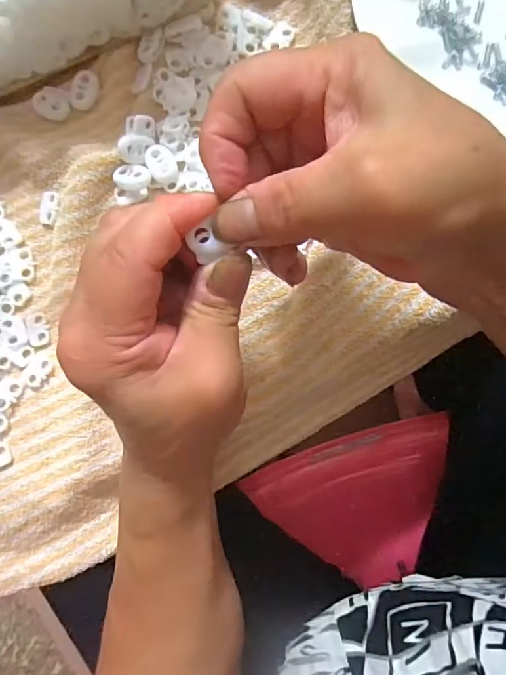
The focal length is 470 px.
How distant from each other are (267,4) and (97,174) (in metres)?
0.141

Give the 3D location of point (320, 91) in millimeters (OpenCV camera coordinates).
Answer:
(22, -79, 150)

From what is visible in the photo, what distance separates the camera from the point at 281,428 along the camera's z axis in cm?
28.9

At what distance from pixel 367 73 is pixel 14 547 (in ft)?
0.945

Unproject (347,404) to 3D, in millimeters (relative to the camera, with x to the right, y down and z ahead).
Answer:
(59, 42, 293)

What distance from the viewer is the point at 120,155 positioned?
260 millimetres

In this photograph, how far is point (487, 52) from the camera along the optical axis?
0.252 metres

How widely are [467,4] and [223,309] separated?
0.227 meters

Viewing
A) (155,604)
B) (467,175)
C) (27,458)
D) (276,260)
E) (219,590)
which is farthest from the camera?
(27,458)

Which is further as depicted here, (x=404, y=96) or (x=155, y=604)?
(x=155, y=604)

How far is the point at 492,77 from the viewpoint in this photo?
0.248 m

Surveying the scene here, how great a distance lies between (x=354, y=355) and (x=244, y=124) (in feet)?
0.456

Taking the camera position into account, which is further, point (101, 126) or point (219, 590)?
point (101, 126)

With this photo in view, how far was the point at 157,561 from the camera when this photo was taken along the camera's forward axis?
20.7 cm

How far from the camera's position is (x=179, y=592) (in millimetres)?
216

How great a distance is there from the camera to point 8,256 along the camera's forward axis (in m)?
0.270

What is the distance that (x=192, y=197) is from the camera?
0.531ft

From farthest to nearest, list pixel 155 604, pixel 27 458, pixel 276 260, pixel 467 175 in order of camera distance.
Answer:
1. pixel 27 458
2. pixel 155 604
3. pixel 276 260
4. pixel 467 175

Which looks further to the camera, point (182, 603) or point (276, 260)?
point (182, 603)

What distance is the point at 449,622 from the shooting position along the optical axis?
22.7cm

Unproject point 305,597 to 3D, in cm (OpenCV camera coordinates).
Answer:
(4.2, 20.6, 37.2)

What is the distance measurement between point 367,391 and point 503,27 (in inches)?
8.40

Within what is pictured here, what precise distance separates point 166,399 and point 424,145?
0.114m
